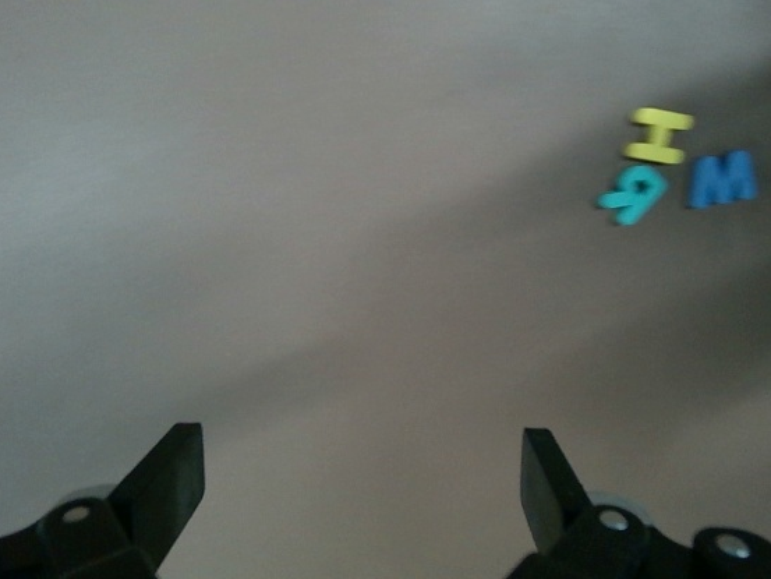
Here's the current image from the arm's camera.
Query: Sanity check: how long is the blue letter seen at 722,180 really?
Options: 4.0 centimetres | 8.7 centimetres | 0.8 centimetres | 1.8 centimetres
Result: 4.0 centimetres
Query: Can you tell whether the blue letter seen at 722,180 is broader than 4.5 centimetres?
Options: No | Yes
Result: No
